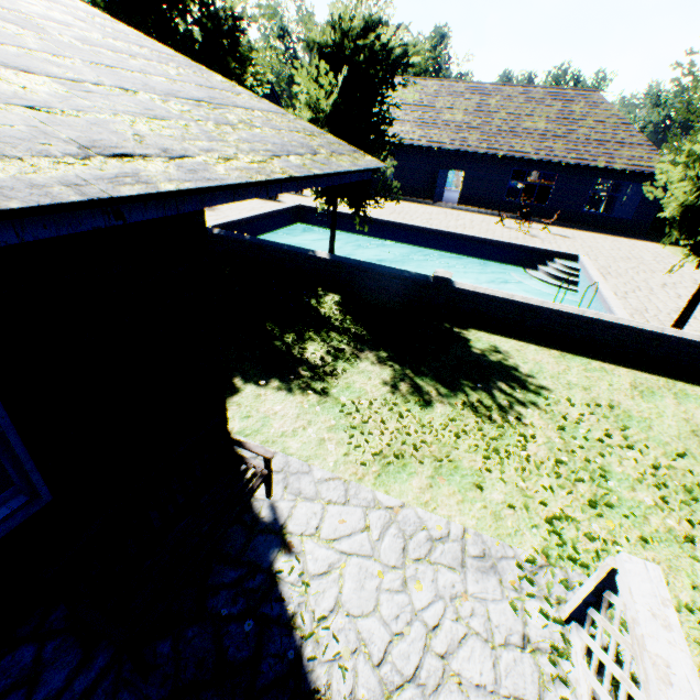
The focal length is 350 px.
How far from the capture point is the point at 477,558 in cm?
375

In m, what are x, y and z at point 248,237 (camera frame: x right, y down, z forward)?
(-2.99, -3.31, 10.37)

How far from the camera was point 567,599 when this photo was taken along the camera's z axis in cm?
349

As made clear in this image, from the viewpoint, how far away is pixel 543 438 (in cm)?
544

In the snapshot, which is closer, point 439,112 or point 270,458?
point 270,458

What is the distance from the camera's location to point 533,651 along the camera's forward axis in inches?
122

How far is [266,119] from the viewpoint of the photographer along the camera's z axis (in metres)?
2.74

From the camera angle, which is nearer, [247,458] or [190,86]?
[190,86]

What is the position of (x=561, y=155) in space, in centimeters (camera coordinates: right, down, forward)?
(1357, -1243, 2255)

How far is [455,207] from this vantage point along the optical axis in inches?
980

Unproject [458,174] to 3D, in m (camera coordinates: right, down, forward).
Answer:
(10.37, -16.78, 33.71)

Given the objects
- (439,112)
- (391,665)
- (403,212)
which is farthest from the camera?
(439,112)

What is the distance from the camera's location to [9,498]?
278 cm

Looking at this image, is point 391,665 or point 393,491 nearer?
point 391,665

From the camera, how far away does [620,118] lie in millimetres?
22903

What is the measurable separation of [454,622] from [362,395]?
3.29 meters

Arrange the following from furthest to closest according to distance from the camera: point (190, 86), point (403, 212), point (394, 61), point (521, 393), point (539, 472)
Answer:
point (403, 212), point (394, 61), point (521, 393), point (539, 472), point (190, 86)

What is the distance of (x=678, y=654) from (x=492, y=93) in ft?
106

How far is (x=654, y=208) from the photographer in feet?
71.8

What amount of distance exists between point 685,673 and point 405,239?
720 inches

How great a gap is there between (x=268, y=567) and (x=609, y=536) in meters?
3.91

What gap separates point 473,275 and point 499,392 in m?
12.6

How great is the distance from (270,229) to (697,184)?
15.9 metres
